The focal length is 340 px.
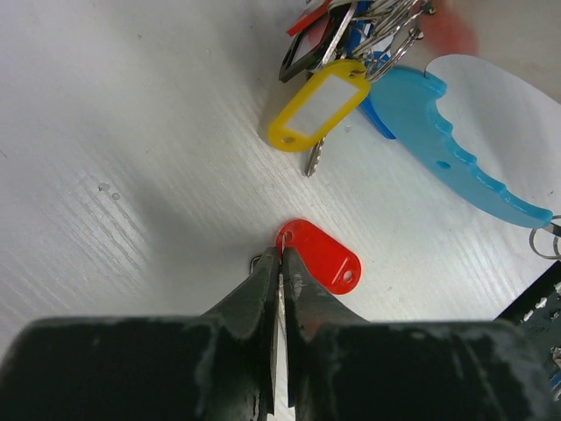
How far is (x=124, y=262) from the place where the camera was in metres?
0.139

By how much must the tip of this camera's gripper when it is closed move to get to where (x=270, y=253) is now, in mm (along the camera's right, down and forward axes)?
(-4, -2, -13)

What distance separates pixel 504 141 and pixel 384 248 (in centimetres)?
9.2

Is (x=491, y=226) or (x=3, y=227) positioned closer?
(x=3, y=227)

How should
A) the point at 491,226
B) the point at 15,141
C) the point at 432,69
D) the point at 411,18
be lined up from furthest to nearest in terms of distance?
the point at 491,226, the point at 432,69, the point at 15,141, the point at 411,18

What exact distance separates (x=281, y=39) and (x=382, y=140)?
0.215 ft

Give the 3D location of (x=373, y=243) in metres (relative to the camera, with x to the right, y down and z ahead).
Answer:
(0.044, 0.017, 0.173)

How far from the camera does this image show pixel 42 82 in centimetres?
12.1

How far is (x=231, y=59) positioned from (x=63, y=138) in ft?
0.233

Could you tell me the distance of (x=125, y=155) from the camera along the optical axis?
13.3 cm

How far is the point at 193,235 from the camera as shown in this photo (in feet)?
0.477

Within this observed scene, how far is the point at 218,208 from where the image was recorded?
0.482 ft

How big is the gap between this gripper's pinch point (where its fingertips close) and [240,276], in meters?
0.022

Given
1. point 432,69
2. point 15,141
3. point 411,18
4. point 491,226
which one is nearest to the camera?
point 411,18

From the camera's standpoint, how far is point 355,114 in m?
0.158

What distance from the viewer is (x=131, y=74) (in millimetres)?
129

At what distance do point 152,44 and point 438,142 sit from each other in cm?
11.8

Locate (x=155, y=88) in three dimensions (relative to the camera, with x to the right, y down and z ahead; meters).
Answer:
(-0.051, -0.047, 0.132)

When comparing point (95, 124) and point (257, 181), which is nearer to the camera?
point (95, 124)

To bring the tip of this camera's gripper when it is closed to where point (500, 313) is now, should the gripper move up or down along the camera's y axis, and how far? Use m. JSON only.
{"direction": "down", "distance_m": 0.045}

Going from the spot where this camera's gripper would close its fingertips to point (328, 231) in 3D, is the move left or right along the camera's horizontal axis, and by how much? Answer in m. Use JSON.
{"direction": "right", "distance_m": 0.023}

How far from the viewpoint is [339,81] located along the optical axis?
0.115 metres

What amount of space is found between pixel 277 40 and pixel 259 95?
0.024 m

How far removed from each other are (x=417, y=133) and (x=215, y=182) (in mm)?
86

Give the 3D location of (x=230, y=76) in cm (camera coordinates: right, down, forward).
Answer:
(-2.3, -5.4, 13.9)

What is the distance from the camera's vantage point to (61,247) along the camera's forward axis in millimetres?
131
